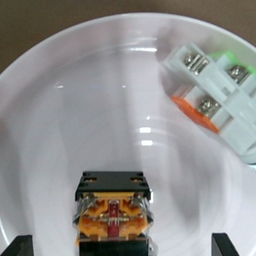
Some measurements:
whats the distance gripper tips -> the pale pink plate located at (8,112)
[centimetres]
Measured from the fingertips, the pale pink plate located at (8,112) is 9 cm away.
